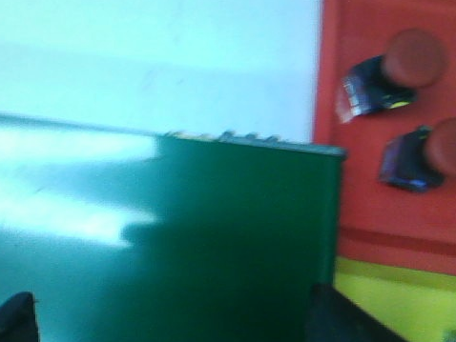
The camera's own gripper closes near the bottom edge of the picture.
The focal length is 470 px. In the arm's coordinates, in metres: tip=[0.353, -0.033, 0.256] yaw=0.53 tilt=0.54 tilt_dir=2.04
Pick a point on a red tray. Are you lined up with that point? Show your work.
Red tray: at (392, 226)
Where the gripper would land: (170, 299)
Error right in the picture ≈ 0.167 m
Error up in the picture ≈ 0.048 m
Picture right, in the arm's axes = (cos(yaw), sin(yaw)) = (cos(0.53), sin(0.53)) = (0.863, 0.506)
Picture up, in the arm's axes = (-sin(yaw), cos(yaw)) = (-0.506, 0.863)
Move = error right * picture right + error up * picture up = 0.167 * (0.863, 0.506) + 0.048 * (-0.506, 0.863) = (0.120, 0.126) m
New position = tip + move = (0.353, -0.033) + (0.120, 0.126) = (0.473, 0.093) m
Length of the move = sqrt(0.120^2 + 0.126^2) = 0.174 m
Lined up (within 0.02 m)? 0.174 >= 0.02, so no
